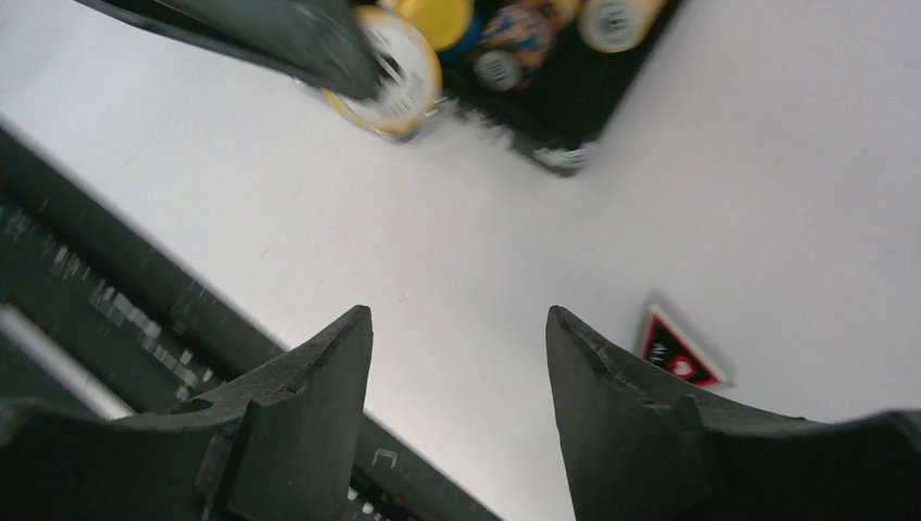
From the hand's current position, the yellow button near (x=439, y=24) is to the left.
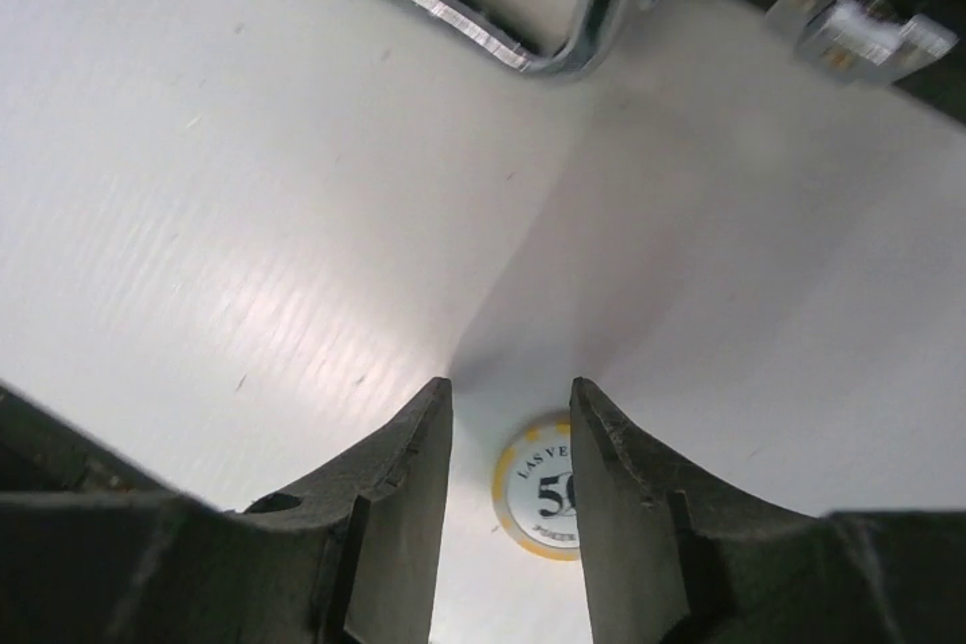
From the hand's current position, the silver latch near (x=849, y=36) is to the right.
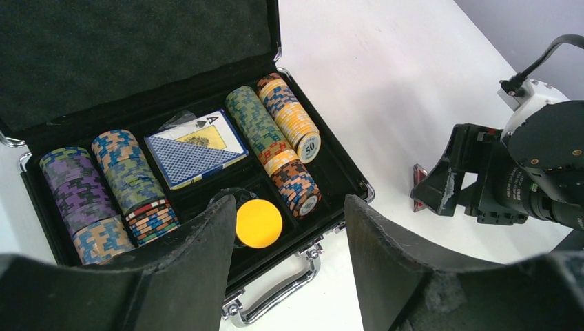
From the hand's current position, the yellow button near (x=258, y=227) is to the left.
